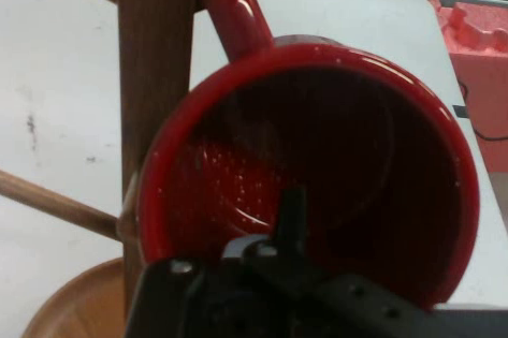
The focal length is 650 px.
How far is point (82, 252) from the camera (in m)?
0.439
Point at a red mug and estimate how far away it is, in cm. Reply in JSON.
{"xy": [315, 113], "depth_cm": 25.8}
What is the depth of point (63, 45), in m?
0.599
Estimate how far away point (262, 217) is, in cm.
27.0
